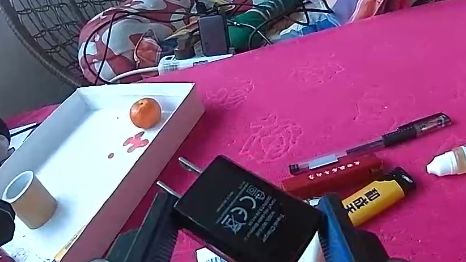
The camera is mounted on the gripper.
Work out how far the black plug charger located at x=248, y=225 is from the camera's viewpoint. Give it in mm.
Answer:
108 mm from the camera.
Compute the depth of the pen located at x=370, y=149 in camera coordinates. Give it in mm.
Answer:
277 mm or so.
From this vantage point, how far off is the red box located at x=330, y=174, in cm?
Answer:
It's 25.2 cm away.
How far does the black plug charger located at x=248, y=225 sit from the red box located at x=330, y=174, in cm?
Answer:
It's about 15.7 cm.
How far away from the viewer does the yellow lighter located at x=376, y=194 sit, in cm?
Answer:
Maybe 22.8 cm.
